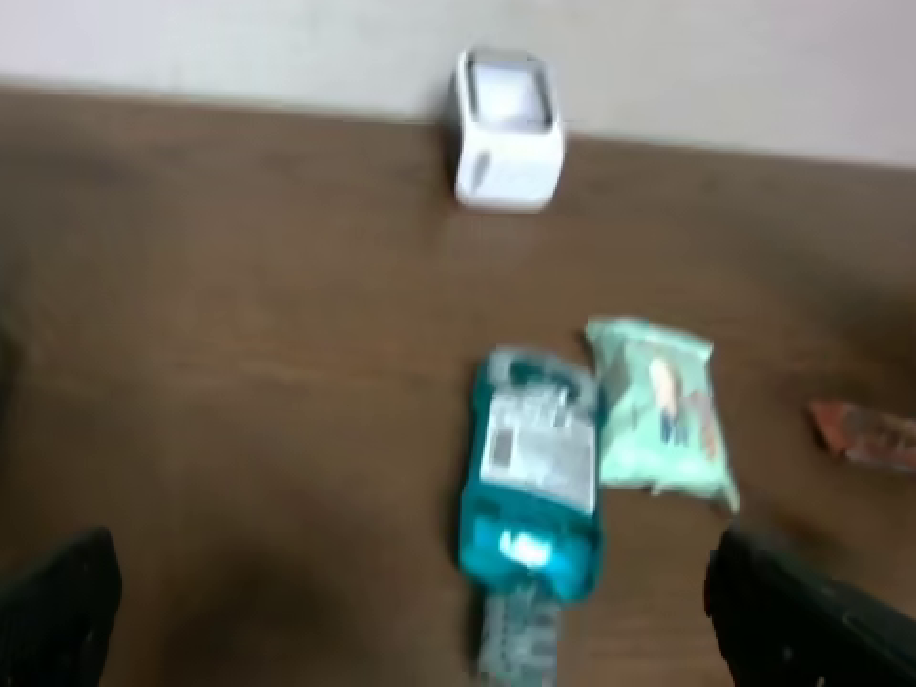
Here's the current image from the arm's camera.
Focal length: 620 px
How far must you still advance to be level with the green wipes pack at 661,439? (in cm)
The green wipes pack at 661,439 is 21.2 cm ahead.

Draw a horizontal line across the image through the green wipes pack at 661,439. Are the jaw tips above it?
No.

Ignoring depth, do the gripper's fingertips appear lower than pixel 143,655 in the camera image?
No.

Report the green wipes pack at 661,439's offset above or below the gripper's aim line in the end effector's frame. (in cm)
Shift 12.5 cm down.

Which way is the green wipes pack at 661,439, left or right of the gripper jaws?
Right, judging by the image.

